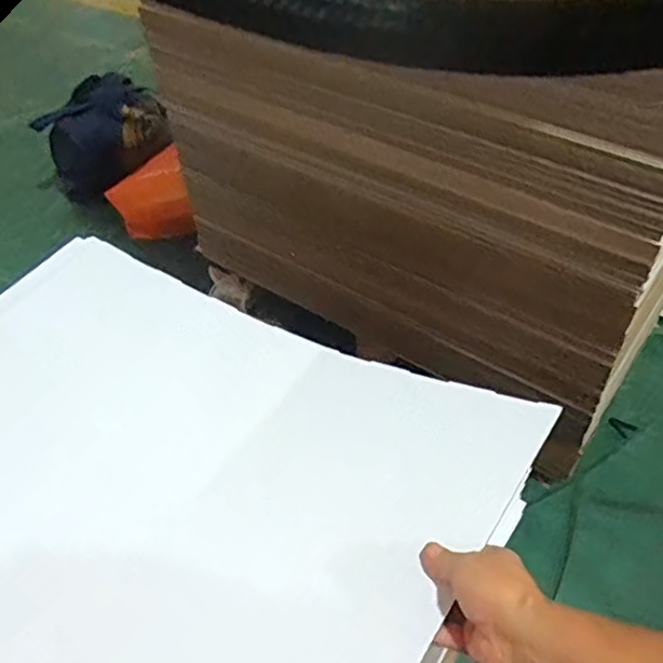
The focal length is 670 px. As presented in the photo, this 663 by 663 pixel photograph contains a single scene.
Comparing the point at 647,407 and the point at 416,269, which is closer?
the point at 416,269

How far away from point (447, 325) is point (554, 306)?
0.614ft

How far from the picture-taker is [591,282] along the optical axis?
737 millimetres

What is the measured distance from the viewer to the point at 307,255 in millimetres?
1075

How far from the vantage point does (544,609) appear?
412 mm

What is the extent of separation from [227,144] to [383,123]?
322 millimetres

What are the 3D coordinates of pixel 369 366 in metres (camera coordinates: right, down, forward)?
(0.042, 0.038, 0.731)

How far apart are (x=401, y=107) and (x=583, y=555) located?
67.9 cm

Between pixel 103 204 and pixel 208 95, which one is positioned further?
pixel 103 204

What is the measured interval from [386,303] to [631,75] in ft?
1.653

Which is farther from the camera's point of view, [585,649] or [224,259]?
[224,259]

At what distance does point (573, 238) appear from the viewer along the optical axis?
0.713 metres

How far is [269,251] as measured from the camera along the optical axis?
1134 mm

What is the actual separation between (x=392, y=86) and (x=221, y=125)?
0.337 meters

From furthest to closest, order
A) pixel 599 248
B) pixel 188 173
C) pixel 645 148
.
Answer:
pixel 188 173, pixel 599 248, pixel 645 148

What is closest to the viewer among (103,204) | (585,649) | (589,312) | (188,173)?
(585,649)

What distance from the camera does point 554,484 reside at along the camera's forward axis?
105.6cm

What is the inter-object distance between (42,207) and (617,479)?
4.298 feet

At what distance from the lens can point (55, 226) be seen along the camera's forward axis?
1.520 metres

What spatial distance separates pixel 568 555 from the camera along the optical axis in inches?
37.38

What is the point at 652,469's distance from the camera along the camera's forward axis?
106.1cm

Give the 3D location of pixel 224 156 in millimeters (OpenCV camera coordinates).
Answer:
(-167, -272, 1043)

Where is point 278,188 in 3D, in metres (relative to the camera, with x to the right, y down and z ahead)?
(-0.081, -0.217, 1.018)
